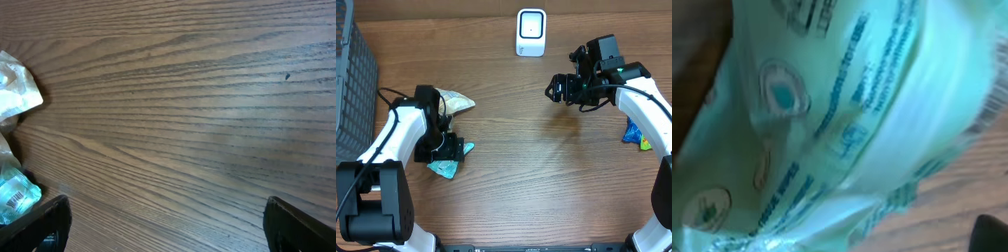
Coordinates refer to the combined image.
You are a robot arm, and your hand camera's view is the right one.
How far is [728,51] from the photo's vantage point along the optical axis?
0.10 m

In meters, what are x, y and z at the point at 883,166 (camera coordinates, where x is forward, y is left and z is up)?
(0.070, -0.007, -0.007)

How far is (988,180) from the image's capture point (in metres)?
0.15

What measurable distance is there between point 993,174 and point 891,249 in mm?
53

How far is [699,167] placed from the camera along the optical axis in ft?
0.31

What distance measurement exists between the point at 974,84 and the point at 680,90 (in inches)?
3.00

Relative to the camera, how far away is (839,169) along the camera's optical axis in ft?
0.22

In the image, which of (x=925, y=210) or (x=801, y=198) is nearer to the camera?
(x=801, y=198)

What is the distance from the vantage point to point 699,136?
10.2 centimetres

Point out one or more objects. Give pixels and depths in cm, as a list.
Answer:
- mint-green packet (846, 111): 6.4 cm

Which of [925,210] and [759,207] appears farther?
[925,210]

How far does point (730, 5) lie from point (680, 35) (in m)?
0.01

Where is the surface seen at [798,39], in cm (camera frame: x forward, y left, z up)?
(6.1, 0.7, 1.4)

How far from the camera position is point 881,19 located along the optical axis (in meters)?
0.06

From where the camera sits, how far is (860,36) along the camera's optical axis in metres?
0.06

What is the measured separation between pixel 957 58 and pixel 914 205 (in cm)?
9.9

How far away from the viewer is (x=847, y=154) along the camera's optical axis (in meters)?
0.07

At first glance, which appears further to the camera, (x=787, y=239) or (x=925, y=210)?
(x=925, y=210)
